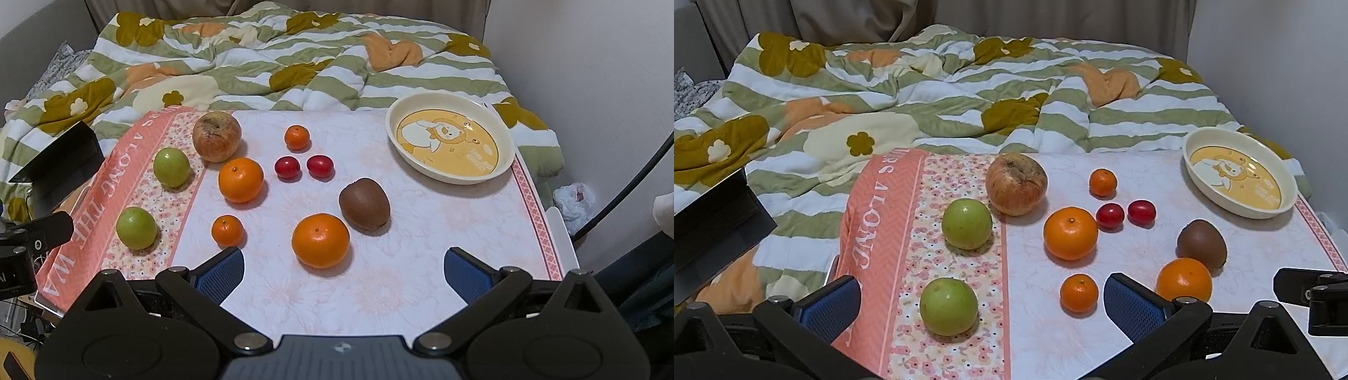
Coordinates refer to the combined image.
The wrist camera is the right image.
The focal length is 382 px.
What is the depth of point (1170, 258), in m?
0.390
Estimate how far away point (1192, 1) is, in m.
1.260
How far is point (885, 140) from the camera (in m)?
0.883
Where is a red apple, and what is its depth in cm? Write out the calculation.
Position in the image: (1015, 184)
Opposite edges: (1016, 152), (1016, 216)
Apparent size = 216 − 152 = 64 px
Physical size ≈ 7.4 cm
Distance from the camera = focal length × physical size ÷ apparent size = 382 × 7.4 ÷ 64 = 44.2 cm
